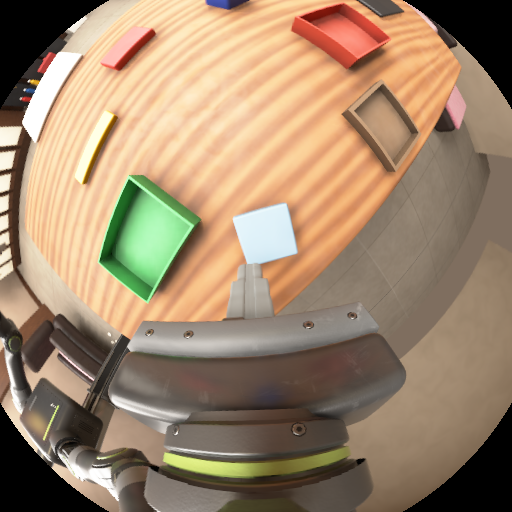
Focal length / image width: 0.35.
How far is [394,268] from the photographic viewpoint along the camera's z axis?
122.8 cm

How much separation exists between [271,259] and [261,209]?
65 millimetres

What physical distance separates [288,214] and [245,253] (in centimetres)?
7.2

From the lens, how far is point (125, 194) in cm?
17.2

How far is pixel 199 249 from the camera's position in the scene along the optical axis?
9.17 inches

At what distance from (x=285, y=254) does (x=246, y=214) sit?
0.071 metres

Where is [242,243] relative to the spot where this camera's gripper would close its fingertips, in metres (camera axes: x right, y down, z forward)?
(-0.012, -0.031, 0.054)

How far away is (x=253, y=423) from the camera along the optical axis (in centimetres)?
2.8

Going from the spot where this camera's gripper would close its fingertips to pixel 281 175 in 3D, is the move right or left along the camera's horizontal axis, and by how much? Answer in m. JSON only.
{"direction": "right", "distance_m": 0.036}

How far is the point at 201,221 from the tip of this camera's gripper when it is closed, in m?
0.104

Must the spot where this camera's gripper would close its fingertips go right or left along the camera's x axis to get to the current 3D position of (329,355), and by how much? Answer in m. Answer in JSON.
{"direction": "right", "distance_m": 0.030}

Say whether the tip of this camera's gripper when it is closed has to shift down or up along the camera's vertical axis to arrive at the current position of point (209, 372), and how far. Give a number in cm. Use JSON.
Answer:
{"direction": "down", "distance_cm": 2.3}

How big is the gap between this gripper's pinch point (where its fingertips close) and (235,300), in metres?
0.056

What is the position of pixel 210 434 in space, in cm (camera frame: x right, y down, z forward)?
(-1.0, 4.1, 2.5)

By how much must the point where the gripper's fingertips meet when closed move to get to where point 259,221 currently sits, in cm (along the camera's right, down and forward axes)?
(0.9, -5.7, 4.4)

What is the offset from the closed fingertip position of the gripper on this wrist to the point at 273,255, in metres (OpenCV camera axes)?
(0.027, -0.016, 0.062)

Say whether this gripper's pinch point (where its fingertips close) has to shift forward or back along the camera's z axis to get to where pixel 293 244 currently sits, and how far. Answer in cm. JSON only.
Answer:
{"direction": "forward", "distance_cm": 5.7}

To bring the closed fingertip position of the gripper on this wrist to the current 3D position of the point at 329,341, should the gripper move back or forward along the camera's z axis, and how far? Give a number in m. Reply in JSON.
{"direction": "back", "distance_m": 0.106}

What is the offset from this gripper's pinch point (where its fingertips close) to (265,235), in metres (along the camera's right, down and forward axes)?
(0.017, -0.041, 0.051)

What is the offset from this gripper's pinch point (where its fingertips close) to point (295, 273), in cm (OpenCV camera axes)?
(6.2, 1.0, 9.0)
